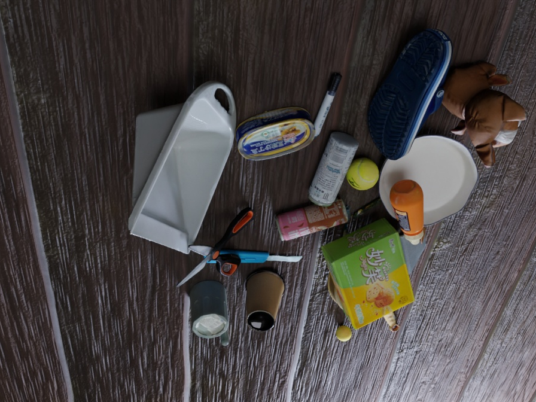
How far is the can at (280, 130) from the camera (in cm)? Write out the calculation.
Edge pixels: (236, 146), (312, 122)
Real size parallel to the image plane ≈ 14.7 cm
Apparent size = √((312 − 236)² + (146 − 122)²) = 80 px
Focal length ≈ 550 px
Depth = focal length × real size ÷ apparent size = 550 × 14.7 ÷ 80 = 101.1 cm
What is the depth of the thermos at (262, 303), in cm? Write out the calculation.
Edge pixels: (269, 269), (254, 329)
Real size parallel to the image plane ≈ 13.7 cm
Apparent size = √((269 − 254)² + (329 − 269)²) = 62 px
Depth = focal length × real size ÷ apparent size = 550 × 13.7 ÷ 62 = 121.5 cm
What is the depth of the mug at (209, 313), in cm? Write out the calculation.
Edge pixels: (208, 280), (209, 338)
Real size parallel to the image plane ≈ 13.2 cm
Apparent size = √((209 − 208)² + (338 − 280)²) = 58 px
Depth = focal length × real size ÷ apparent size = 550 × 13.2 ÷ 58 = 125.2 cm
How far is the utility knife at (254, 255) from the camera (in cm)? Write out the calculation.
Edge pixels: (211, 258), (301, 258)
Real size parallel to the image plane ≈ 20.1 cm
Apparent size = 301 − 211 = 90 px
Depth = focal length × real size ÷ apparent size = 550 × 20.1 ÷ 90 = 122.8 cm
